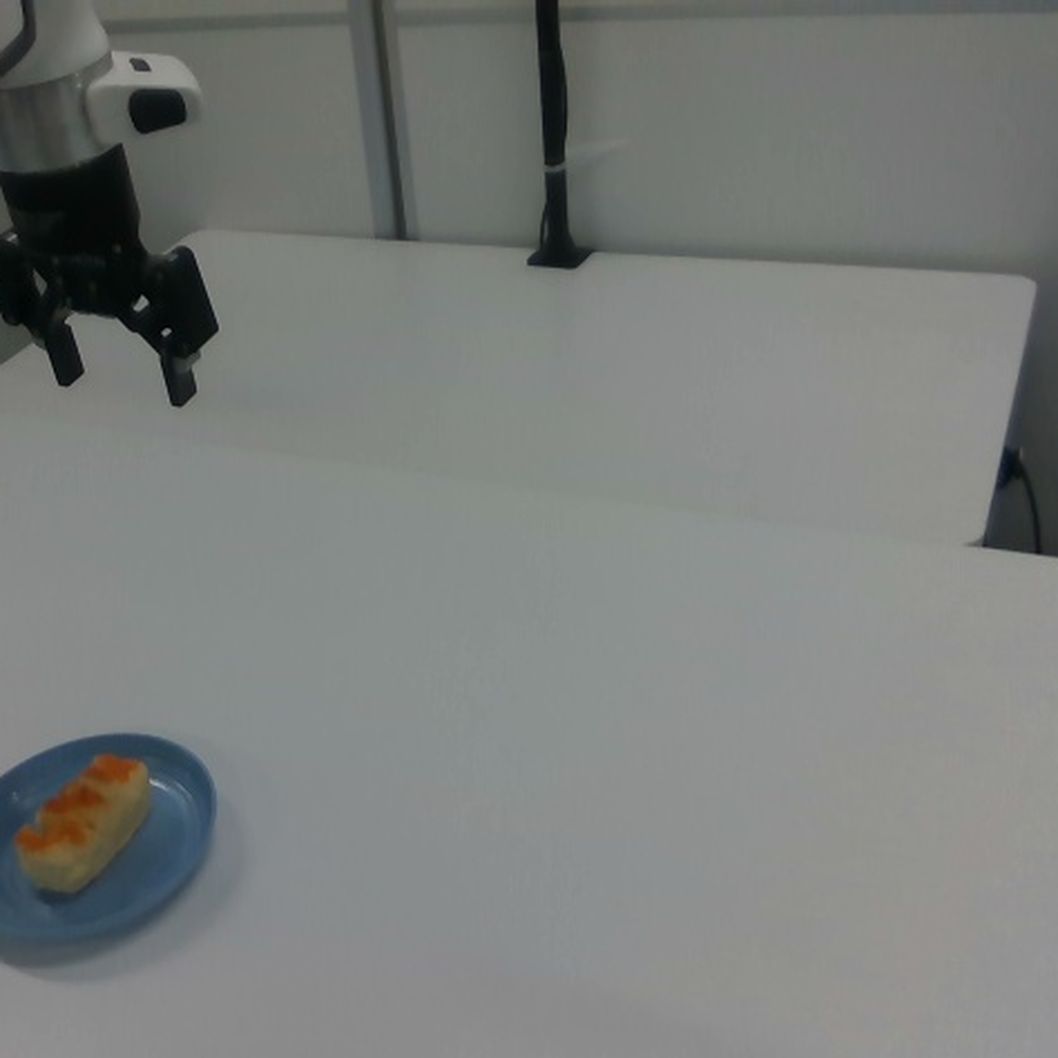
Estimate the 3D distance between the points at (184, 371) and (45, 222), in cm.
12.5
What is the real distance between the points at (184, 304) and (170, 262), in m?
0.03
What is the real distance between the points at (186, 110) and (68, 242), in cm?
10.2
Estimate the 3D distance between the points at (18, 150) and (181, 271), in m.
0.12
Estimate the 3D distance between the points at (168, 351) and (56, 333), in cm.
9.8
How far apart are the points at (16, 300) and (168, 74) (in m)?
0.19
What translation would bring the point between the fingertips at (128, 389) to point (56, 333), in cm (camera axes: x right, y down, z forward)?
-4.6, -3.6, -0.5
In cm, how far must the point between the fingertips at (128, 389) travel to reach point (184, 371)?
6.2
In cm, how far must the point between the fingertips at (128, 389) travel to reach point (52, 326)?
6.3
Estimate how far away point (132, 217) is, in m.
0.81
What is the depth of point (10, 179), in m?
0.79
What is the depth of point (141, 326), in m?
0.83
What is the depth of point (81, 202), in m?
0.78
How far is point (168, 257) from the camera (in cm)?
80.4
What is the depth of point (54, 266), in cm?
83.8
